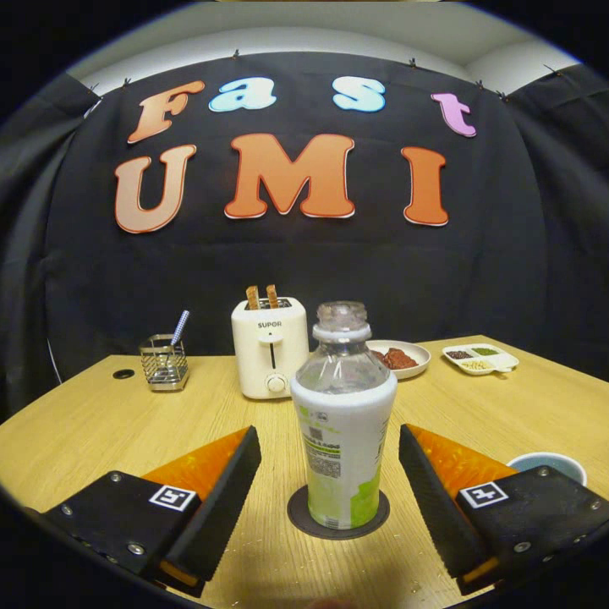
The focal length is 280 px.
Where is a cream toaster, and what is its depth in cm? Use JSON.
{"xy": [268, 328], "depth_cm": 40.3}
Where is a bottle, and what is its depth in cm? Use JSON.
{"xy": [343, 386], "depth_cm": 12.2}
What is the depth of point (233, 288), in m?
0.647
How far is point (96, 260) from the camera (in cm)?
57.0
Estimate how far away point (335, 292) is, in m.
0.683
